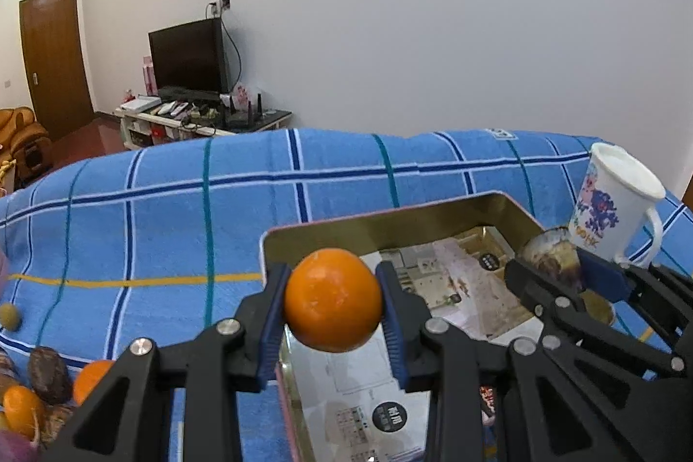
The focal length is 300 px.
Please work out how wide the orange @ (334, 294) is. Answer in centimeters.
3.3

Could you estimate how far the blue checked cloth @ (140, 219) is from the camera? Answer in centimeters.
21.7

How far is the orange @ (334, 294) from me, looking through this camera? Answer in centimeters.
9.1

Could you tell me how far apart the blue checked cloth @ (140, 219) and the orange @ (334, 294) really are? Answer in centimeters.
20.9

